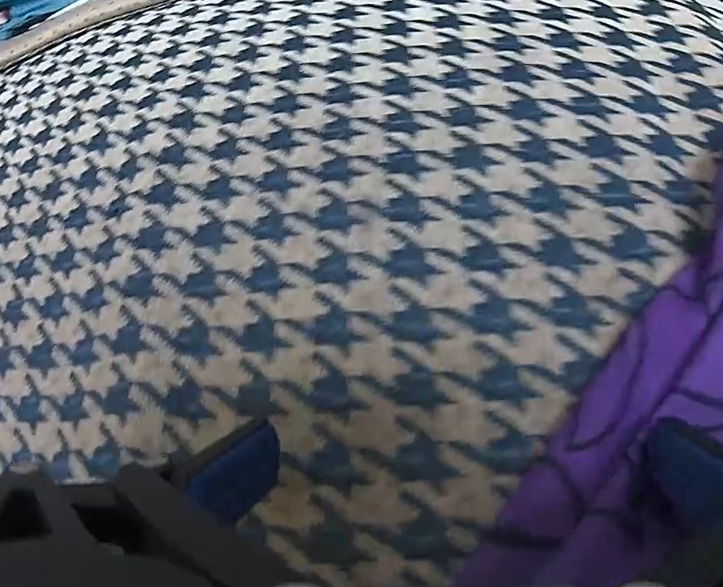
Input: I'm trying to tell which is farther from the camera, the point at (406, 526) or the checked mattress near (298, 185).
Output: checked mattress near (298, 185)
